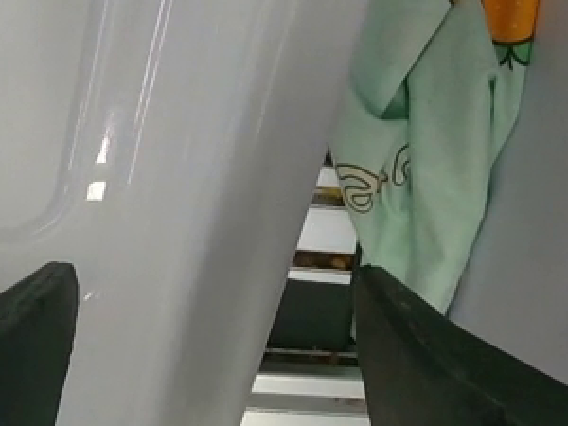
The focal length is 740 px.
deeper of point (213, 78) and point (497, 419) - Point (213, 78)
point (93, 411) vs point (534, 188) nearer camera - Point (534, 188)
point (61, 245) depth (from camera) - 28.7 cm
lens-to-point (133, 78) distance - 26.4 cm
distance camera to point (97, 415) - 31.3 cm
